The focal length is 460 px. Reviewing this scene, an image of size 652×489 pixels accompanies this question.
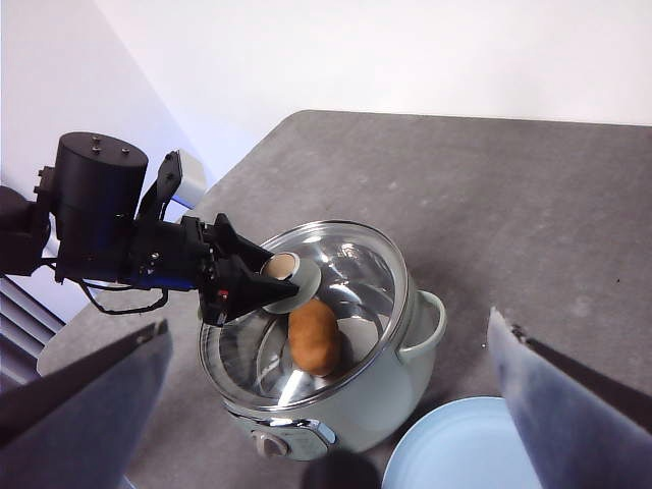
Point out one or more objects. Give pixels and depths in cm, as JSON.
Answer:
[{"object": "orange-brown potato", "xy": [314, 337], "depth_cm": 49.2}]

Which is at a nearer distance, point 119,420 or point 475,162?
point 119,420

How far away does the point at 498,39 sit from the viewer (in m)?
0.724

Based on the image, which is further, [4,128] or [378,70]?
[4,128]

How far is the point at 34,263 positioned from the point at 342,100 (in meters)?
0.805

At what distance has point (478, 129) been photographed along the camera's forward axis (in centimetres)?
82.0

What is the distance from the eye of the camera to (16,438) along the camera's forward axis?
7.2cm

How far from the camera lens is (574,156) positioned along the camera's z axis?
684mm

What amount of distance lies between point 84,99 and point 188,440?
3.883 ft

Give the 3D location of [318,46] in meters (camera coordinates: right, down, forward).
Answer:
(-0.033, -0.413, 0.966)

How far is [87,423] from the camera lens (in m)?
0.090

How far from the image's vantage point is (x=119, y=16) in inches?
52.68

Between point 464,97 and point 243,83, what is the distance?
2.044ft

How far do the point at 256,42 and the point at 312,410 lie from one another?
3.015 feet

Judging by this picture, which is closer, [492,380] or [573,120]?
[492,380]

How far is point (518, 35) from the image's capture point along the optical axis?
70.0 centimetres

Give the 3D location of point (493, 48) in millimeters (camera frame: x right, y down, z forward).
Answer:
(255, -312, 739)

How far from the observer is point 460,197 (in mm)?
714
